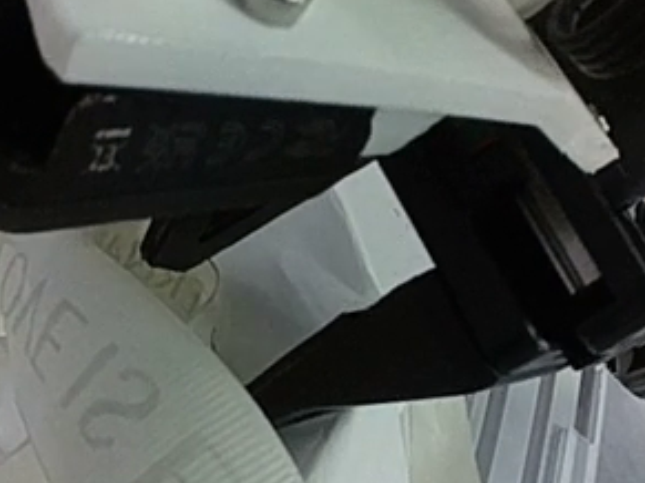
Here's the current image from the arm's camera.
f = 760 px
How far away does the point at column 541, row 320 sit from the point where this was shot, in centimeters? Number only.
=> 11.4
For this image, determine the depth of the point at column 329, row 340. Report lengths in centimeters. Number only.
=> 13.8
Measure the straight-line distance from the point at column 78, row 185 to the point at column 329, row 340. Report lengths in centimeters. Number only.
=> 7.8
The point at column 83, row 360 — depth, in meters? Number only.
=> 0.085
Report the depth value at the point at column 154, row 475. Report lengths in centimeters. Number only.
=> 7.7
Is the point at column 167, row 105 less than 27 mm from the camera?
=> no
